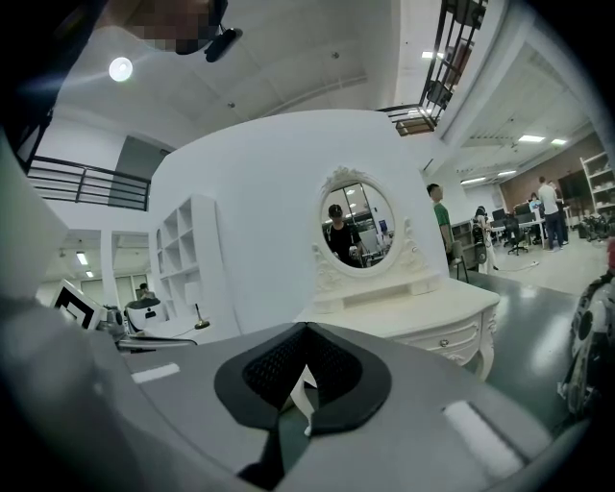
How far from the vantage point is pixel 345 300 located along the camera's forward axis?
795 mm

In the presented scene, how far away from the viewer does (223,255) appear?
48.30 inches

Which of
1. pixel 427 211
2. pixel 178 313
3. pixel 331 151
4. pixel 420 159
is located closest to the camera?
pixel 427 211

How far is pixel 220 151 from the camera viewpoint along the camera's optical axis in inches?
50.90

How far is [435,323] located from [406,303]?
23.1cm

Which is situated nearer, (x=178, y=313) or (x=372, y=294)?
(x=372, y=294)

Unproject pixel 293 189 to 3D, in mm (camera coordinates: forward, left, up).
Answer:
(1005, 103, 439)

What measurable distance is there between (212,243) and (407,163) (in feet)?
5.395

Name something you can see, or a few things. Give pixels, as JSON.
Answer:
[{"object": "oval mirror", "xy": [357, 225]}]

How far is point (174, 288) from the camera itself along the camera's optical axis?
124.2 cm

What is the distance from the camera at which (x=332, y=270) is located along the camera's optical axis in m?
0.902

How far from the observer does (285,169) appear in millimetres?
1027

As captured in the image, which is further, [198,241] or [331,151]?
[198,241]

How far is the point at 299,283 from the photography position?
0.993m

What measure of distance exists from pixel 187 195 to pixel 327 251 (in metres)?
1.782

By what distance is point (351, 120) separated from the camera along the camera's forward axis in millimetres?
871

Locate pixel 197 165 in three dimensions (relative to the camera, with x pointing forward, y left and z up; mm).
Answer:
(1406, 1373, 1056)

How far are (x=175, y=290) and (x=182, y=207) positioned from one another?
90.2cm
